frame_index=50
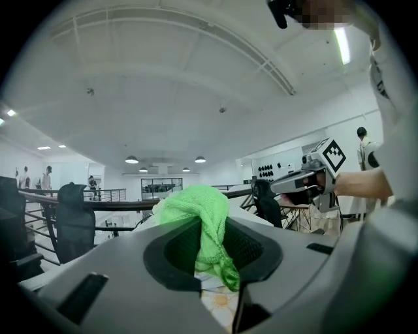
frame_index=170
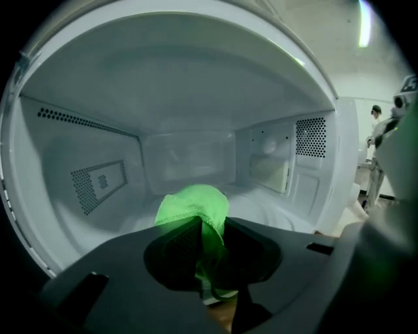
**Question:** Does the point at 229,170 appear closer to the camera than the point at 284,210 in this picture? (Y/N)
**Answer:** N

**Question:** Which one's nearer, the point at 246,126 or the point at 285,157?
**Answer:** The point at 285,157

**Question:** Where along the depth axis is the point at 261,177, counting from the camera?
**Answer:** 0.7 feet

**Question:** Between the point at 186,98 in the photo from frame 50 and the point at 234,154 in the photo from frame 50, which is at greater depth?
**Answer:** The point at 234,154 in the photo from frame 50

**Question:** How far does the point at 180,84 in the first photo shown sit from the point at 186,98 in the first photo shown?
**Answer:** 1.7 feet

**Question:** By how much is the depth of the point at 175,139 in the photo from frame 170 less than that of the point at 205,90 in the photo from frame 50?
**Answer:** 6.9 feet

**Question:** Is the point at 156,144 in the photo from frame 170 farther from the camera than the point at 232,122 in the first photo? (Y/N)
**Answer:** N

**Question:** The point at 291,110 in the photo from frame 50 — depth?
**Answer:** 7.0 feet

